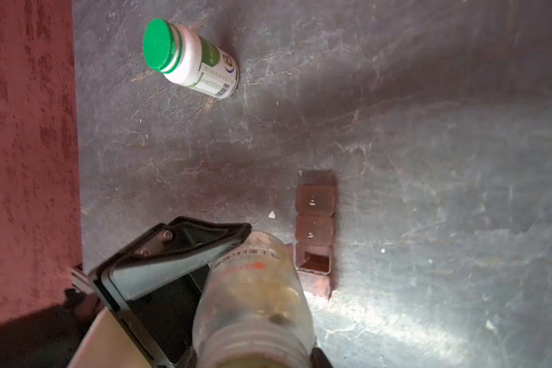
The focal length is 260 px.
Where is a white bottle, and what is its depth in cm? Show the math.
Pixel: (178, 53)
Edge pixels: (145, 32), (234, 89)
Size in the image = sqrt((234 - 145)**2 + (89 - 32)**2) = 106 px
Actual size ~ 10.8 cm
Distance from the camera = focal length * actual size / size in the image = 260 * 10.8 / 106 = 26.5 cm
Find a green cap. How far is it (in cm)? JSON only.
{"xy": [158, 41], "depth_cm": 23.8}
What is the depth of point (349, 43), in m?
0.245
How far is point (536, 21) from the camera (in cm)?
17.8
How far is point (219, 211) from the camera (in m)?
0.363
